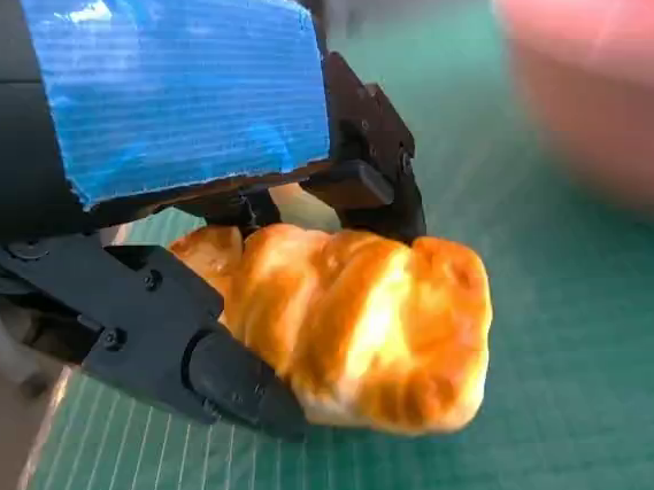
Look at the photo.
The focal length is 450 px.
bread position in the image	(359, 324)
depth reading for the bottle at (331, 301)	not in view
